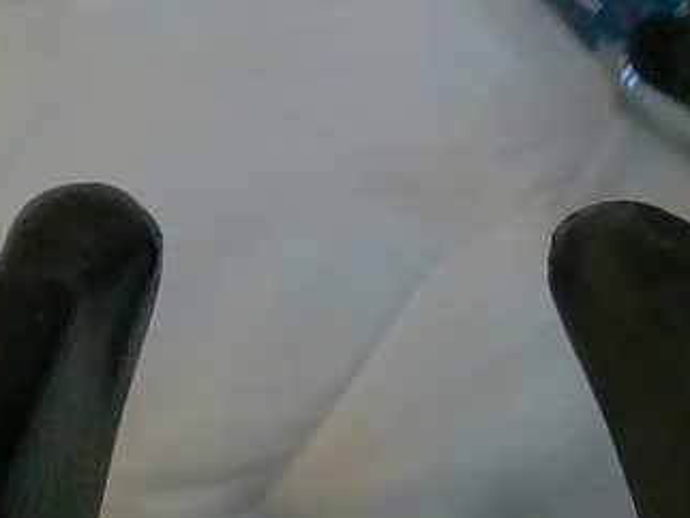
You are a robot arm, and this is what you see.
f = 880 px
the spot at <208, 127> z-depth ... 9.7 inches
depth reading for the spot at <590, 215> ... 4.1 inches
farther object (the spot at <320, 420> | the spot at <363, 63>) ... the spot at <363, 63>
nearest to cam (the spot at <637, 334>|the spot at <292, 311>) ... the spot at <637, 334>
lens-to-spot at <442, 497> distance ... 8.9 inches
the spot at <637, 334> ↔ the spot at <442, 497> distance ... 5.9 inches
